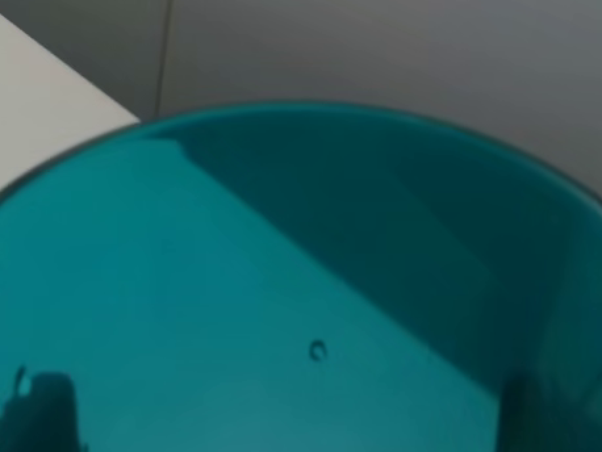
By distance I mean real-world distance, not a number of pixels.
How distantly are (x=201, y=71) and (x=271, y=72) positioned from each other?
0.061m

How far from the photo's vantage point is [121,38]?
0.575 meters

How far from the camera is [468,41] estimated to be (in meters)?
0.426

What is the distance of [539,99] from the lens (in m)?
0.422

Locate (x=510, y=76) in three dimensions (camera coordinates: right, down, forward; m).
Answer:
(0.109, -0.078, 0.424)

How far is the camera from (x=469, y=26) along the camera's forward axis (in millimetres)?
421

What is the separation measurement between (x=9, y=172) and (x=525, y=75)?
0.260 meters

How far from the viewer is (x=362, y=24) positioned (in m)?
0.456

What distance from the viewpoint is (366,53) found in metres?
0.465

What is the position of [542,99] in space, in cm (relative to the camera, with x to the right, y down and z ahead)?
(12.5, -6.6, 42.1)

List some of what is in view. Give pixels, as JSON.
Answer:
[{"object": "teal cup", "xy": [274, 322]}]

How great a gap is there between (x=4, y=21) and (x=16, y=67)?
0.146 ft

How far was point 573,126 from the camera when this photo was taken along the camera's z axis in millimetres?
420

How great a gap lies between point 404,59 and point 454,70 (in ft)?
0.098

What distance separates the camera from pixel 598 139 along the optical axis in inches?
16.41

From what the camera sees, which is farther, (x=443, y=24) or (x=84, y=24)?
(x=84, y=24)
